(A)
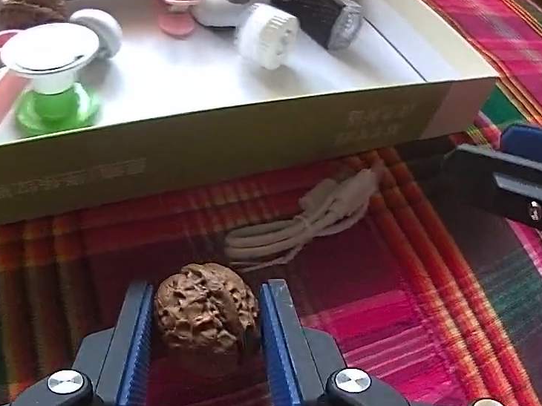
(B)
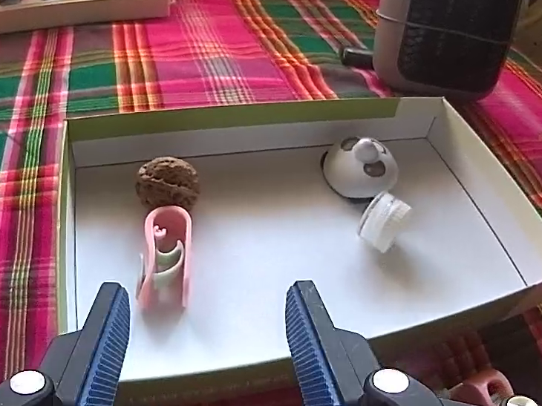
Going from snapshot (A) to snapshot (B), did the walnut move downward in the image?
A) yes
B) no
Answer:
B
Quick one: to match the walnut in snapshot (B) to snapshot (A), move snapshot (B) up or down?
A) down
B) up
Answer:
A
